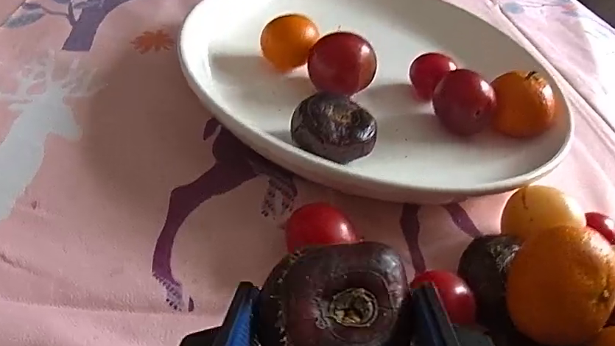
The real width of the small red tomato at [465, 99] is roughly 39mm.
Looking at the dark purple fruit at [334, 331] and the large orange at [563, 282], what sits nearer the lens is the dark purple fruit.
